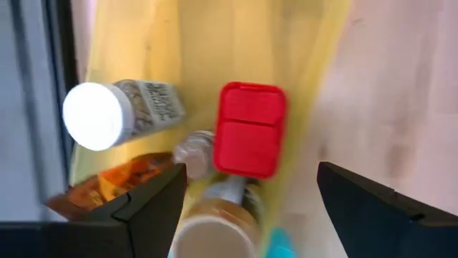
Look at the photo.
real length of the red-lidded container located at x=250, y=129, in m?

around 0.065 m

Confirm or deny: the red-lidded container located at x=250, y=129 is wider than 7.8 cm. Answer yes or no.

no

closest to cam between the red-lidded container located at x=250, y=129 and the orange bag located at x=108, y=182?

Pretty sure it's the red-lidded container.

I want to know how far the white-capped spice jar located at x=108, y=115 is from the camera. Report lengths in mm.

Around 146 mm.

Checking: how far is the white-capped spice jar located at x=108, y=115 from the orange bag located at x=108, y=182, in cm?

It's about 6.9 cm.

